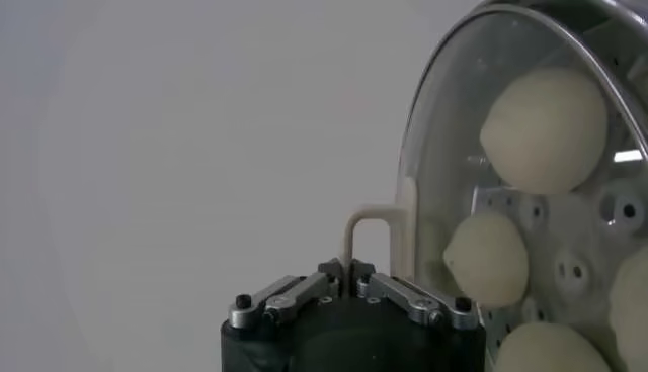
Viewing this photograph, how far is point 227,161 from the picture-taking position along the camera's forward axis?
0.495 meters

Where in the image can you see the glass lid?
(430, 153)

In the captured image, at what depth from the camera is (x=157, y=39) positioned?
0.487 meters

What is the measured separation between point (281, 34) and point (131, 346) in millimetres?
518

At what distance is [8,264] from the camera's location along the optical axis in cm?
48.9

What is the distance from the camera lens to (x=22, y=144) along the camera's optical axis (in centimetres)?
48.3

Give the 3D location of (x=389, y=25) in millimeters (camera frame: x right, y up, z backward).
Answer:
(98, 248, -509)

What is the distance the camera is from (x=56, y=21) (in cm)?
47.7

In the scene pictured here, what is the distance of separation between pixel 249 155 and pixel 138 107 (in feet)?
0.585

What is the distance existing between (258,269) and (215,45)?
338 mm

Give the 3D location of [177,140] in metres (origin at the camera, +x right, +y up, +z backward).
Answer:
(-0.220, 0.071, -0.493)

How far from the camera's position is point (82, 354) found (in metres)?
0.493

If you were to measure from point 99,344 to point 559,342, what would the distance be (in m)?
0.581

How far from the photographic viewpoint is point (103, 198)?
0.491 metres

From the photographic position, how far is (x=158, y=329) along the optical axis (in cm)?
49.4
